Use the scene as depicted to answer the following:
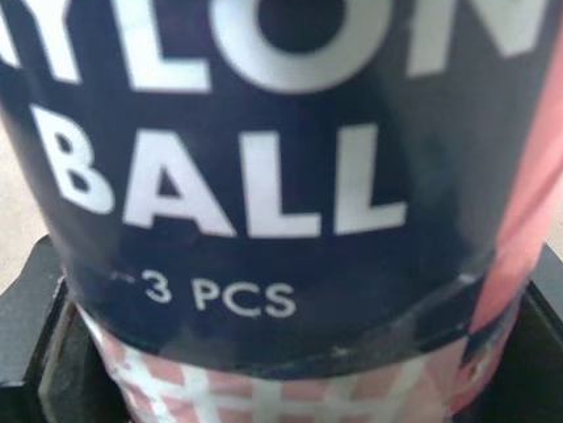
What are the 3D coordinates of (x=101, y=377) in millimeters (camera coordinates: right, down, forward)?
(-23, 21, 65)

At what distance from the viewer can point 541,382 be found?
66mm

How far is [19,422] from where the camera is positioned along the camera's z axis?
0.056 m

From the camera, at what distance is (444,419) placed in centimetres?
6.2

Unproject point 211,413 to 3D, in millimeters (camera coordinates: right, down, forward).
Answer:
(-8, 22, 57)

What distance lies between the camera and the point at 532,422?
0.068 meters

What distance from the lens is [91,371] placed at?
0.062 meters

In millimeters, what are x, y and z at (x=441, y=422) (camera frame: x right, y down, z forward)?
(18, 24, 62)

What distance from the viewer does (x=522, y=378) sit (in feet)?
0.226

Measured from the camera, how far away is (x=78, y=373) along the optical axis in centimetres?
6.0

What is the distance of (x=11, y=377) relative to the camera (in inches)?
2.13

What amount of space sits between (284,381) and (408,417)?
1.5cm

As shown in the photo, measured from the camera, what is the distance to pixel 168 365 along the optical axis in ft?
0.179

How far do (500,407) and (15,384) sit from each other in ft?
0.199

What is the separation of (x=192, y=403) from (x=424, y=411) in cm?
2.5
